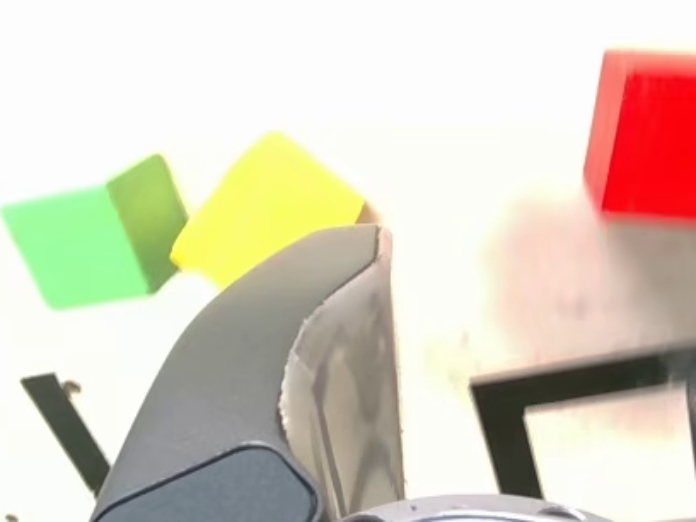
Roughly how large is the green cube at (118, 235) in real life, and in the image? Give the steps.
Physical span: about 5.4 cm
Edges: (28, 266), (185, 213)
Span in the image = sqrt((185 - 28)^2 + (266 - 213)^2) = 166 px
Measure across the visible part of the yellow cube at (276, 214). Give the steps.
Physical span: about 5.0 cm
Edges: (218, 286), (318, 163)
Span in the image = sqrt((318 - 218)^2 + (286 - 163)^2) = 159 px
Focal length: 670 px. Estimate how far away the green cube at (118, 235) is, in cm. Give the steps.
Depth = focal length * physical span / span in the image = 670 * 5.4 / 166 = 21.8 cm
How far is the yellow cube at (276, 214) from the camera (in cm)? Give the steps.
Depth = focal length * physical span / span in the image = 670 * 5.0 / 159 = 21.1 cm
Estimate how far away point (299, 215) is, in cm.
20.4
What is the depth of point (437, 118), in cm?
21.6
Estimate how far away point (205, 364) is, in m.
0.086
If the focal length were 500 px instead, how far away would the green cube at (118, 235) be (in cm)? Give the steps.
Depth = focal length * physical span / span in the image = 500 * 5.4 / 166 = 16.3 cm
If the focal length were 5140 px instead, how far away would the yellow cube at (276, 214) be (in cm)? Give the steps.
Depth = focal length * physical span / span in the image = 5140 * 5.0 / 159 = 161.6 cm
